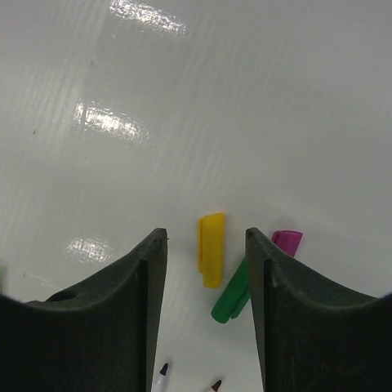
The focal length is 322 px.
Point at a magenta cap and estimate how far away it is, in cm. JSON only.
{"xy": [288, 240], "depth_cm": 17.3}
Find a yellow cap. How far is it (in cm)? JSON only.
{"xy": [211, 249], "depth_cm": 17.7}
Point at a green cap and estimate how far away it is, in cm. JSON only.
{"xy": [231, 301], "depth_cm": 18.0}
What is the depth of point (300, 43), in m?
0.166
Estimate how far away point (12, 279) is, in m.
0.189
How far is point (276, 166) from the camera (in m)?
0.176
